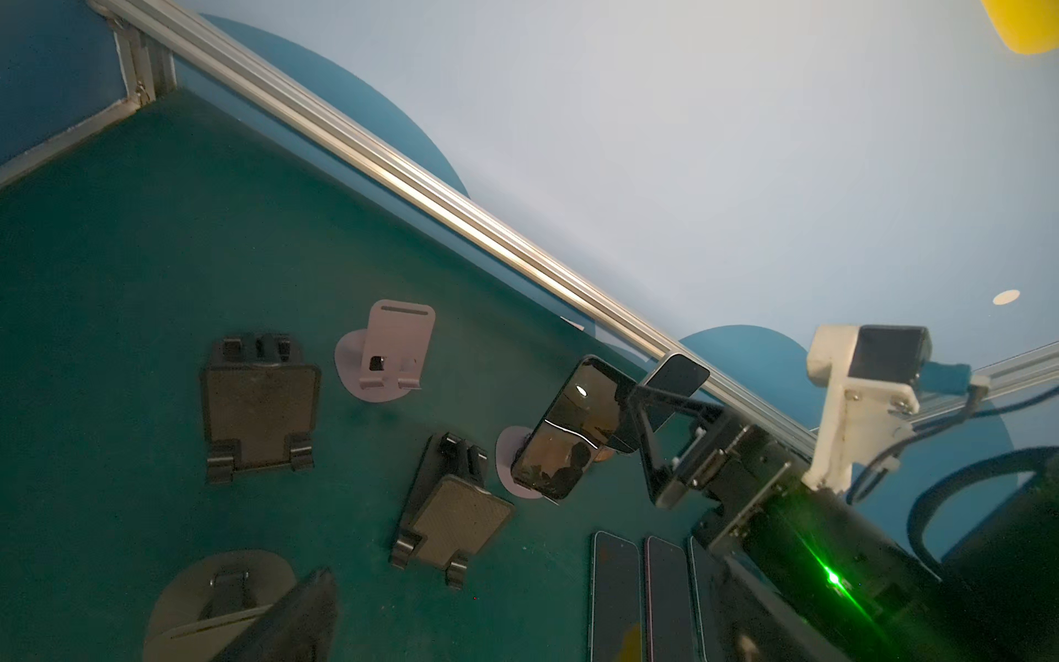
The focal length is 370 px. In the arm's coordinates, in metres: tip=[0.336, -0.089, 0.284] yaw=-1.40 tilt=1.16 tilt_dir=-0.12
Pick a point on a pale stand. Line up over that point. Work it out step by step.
Pale stand: pixel (395, 349)
Going straight down, the gripper lands at: (323, 625)
Offset right in the picture ≈ -0.003 m
Offset up in the picture ≈ 0.197 m
Picture right, in the arm's axes = (cos(yaw), sin(yaw)) = (cos(-1.40), sin(-1.40)) = (0.170, -0.985)
Picture up, in the arm's axes = (-sin(yaw), cos(yaw)) = (0.985, 0.170)
Move = offset right × picture right + offset up × picture up = -0.003 × (0.170, -0.985) + 0.197 × (0.985, 0.170) = (0.194, 0.036) m
Target = tip + move = (0.336, -0.089) + (0.194, 0.036) = (0.530, -0.053) m
Distance to move = √(0.194² + 0.036²) = 0.197 m
Already lined up (within 0.02 m)? 0.197 ≥ 0.02, so no
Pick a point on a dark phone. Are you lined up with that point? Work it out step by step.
Dark phone: pixel (567, 429)
Going straight down, the gripper lands at: (323, 625)
Offset right in the picture ≈ 0.156 m
Offset up in the picture ≈ 0.141 m
Picture right, in the arm's axes = (cos(yaw), sin(yaw)) = (cos(-1.40), sin(-1.40)) = (0.170, -0.985)
Picture up, in the arm's axes = (-sin(yaw), cos(yaw)) = (0.985, 0.170)
Move = offset right × picture right + offset up × picture up = 0.156 × (0.170, -0.985) + 0.141 × (0.985, 0.170) = (0.165, -0.130) m
Target = tip + move = (0.336, -0.089) + (0.165, -0.130) = (0.501, -0.219) m
Distance to move = √(0.165² + (-0.130)²) = 0.210 m
Lined up (within 0.02 m)? 0.210 ≥ 0.02, so no
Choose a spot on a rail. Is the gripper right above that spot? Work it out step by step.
Rail: pixel (458, 211)
Going straight down, the gripper lands at: (323, 625)
Offset right in the picture ≈ 0.031 m
Offset up in the picture ≈ 0.398 m
Picture right, in the arm's axes = (cos(yaw), sin(yaw)) = (cos(-1.40), sin(-1.40)) = (0.170, -0.985)
Picture up, in the arm's axes = (-sin(yaw), cos(yaw)) = (0.985, 0.170)
Move = offset right × picture right + offset up × picture up = 0.031 × (0.170, -0.985) + 0.398 × (0.985, 0.170) = (0.397, 0.037) m
Target = tip + move = (0.336, -0.089) + (0.397, 0.037) = (0.733, -0.052) m
Distance to move = √(0.397² + 0.037²) = 0.399 m
Lined up (within 0.02 m)? 0.399 ≥ 0.02, so no
